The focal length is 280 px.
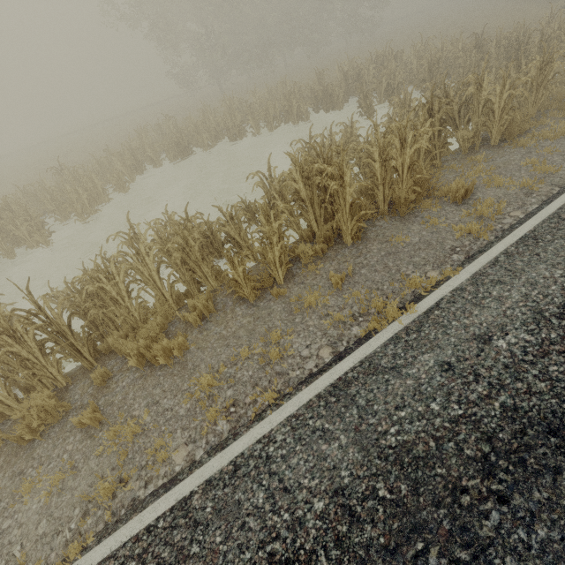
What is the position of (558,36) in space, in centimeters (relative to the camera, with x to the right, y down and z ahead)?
(1093, -974, 1119)

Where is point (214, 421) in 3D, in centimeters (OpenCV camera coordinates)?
(-92, 190, 385)

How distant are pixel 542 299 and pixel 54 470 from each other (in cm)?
703

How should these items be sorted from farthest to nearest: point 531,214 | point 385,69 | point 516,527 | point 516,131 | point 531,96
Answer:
1. point 385,69
2. point 531,96
3. point 516,131
4. point 531,214
5. point 516,527

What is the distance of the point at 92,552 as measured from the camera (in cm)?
296

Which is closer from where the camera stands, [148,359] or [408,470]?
[408,470]

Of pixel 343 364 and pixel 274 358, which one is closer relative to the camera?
pixel 343 364

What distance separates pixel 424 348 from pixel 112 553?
4.16 meters

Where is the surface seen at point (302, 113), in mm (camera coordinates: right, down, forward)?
(1087, -9252, 15461)

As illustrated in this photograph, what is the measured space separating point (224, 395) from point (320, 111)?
1798 centimetres

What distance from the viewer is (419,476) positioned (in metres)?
2.70

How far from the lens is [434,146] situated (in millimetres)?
7449

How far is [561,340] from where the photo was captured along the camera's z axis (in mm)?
3305

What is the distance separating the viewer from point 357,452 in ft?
9.81

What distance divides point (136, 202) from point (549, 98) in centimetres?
1642

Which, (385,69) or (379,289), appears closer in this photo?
(379,289)

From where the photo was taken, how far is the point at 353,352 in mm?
3951

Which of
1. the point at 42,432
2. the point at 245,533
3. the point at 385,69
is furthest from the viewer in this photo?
the point at 385,69

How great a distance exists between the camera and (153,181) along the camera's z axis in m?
15.7

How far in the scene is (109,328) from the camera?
5.88m

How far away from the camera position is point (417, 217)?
6168mm
